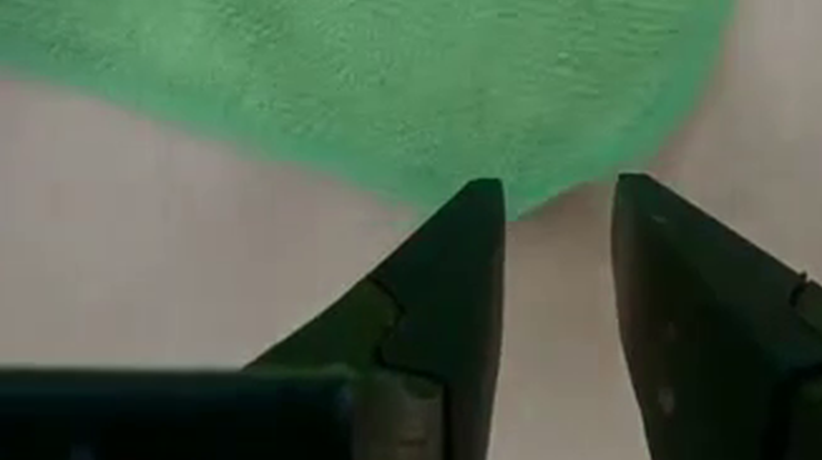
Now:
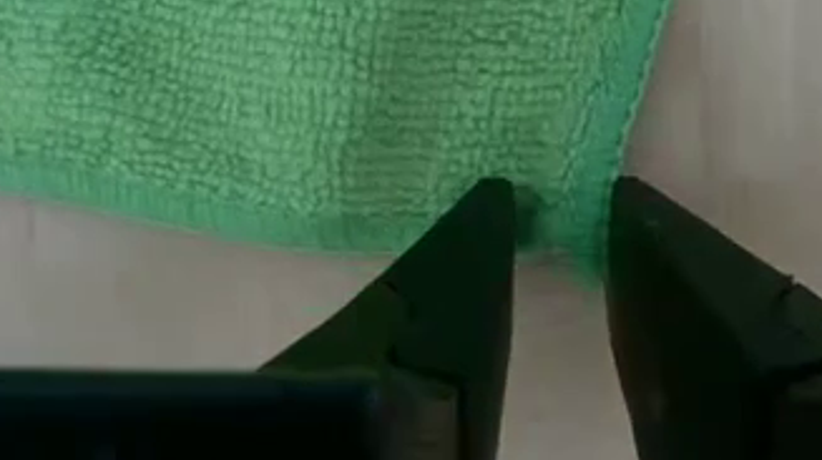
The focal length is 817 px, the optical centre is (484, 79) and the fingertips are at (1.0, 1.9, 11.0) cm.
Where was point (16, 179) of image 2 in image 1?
[165, 106]
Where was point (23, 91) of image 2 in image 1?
[182, 36]
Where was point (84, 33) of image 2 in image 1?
out of view
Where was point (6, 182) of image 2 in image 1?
[157, 107]
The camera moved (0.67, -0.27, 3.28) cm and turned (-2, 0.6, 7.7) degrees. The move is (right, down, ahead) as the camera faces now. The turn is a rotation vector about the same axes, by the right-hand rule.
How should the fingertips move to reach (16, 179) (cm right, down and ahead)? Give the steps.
Match in image 1: (165, 106)
Lens distortion: small
With the camera's turn undone = (165, 106) rotated by (2, -0.6, -7.7) degrees = (160, 121)
Shift in x = 160 - 16 = 144 px
Pixels from centre = 160 - 484 = -324 px
Depth = (focal length * move right - pixels from centre * move ahead) / shift = (817 * 0.67 - (-324) * 3.28) / 144 = (547.39 - (-1062.72)) / 144 = 1610.11 / 144 = 11.2 cm
Right of the camera = (x - centre x) * depth / focal length = (16 - 484) * 11.2 / 817 = -6.4 cm
Down from the camera = (y - centre y) * depth / focal length = (179 - 79) * 11.2 / 817 = 1.4 cm
Offset = (right, down, depth) - fingertips = (-6.4, 1.4, 11.2) - (1.0, 1.9, 11.0) = (-7.4, -0.5, 0.2) cm
Between the fingers? no
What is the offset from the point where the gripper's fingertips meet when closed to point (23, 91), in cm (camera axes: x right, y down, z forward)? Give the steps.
Match in image 1: (182, 36)
Lens distortion: small
With the camera's turn undone = (182, 36) rotated by (2, -0.6, -7.7) degrees = (167, 49)
Shift in x = 167 - 23 = 144 px
Pixels from centre = 167 - 484 = -317 px
Depth = (focal length * move right - pixels from centre * move ahead) / shift = (817 * 0.67 - (-317) * 3.28) / 144 = (547.39 - (-1039.76)) / 144 = 1587.15 / 144 = 11.0 cm
Right of the camera = (x - centre x) * depth / focal length = (23 - 484) * 11.0 / 817 = -6.2 cm
Down from the camera = (y - centre y) * depth / focal length = (91 - 79) * 11.0 / 817 = 0.2 cm
Offset = (right, down, depth) - fingertips = (-6.2, 0.2, 11.0) - (1.0, 1.9, 11.0) = (-7.2, -1.7, 0.0) cm
Between the fingers? no
